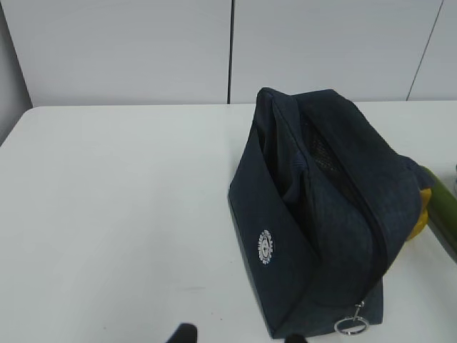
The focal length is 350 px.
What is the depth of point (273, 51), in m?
0.556
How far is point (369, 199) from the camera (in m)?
0.257
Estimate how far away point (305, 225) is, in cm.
27.4
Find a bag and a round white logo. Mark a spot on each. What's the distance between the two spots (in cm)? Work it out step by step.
Bag: at (300, 244), depth ≈ 27.6 cm
Round white logo: at (265, 241), depth ≈ 32.9 cm
Gap across the image ≈ 2.4 cm
Depth gap = 32.9 − 27.6 = 5.3 cm
Straight-line distance = √(gap across the image² + depth gap²) = √(2.4² + 5.3²) = 5.8 cm
